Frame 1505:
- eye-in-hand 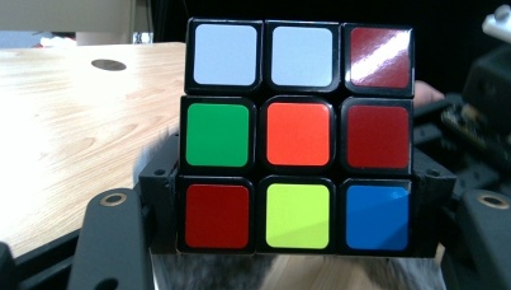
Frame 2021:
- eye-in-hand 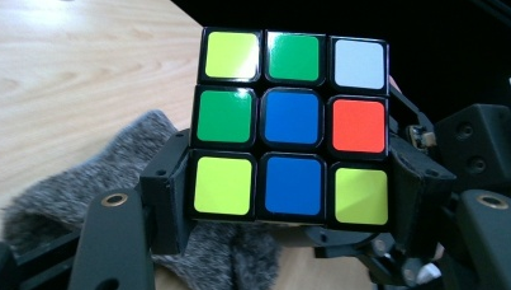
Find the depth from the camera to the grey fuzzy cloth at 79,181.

Depth: 15 cm.

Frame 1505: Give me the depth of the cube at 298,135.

I'd estimate 7 cm.

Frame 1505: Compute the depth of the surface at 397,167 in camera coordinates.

7 cm or so.

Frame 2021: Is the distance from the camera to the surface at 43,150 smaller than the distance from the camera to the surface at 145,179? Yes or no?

No

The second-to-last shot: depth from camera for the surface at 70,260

It's roughly 6 cm from the lens.

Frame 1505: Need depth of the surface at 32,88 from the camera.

Looks like 31 cm.

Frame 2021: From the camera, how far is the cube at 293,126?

The cube at 293,126 sits about 9 cm away.

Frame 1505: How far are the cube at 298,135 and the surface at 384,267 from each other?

Around 21 cm, point to point.

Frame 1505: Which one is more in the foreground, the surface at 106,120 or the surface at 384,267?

It looks like the surface at 384,267 is nearer.

